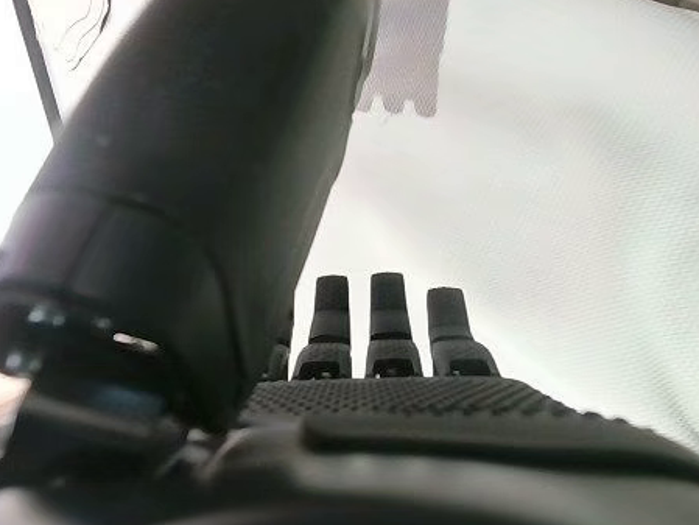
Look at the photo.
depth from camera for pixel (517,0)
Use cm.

about 35.3 centimetres

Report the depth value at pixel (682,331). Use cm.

about 28.0 centimetres

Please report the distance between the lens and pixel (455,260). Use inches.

about 14.2 inches

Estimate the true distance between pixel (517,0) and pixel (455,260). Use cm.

about 19.4 centimetres

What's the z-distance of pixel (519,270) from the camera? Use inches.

about 13.1 inches

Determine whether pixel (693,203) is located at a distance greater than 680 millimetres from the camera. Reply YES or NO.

NO

